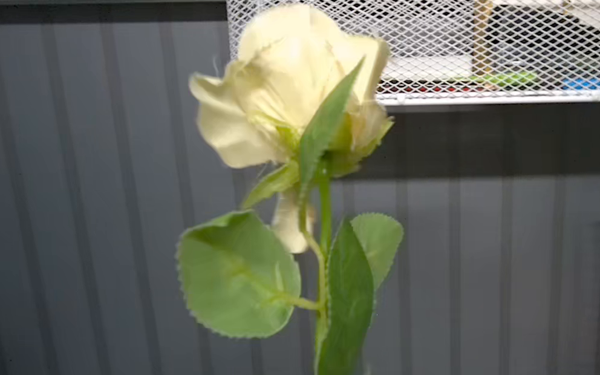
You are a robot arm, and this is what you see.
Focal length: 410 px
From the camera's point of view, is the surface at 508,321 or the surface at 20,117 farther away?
the surface at 20,117

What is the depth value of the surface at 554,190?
377 mm

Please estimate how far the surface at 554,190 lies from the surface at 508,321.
147 mm

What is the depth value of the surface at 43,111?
487 mm

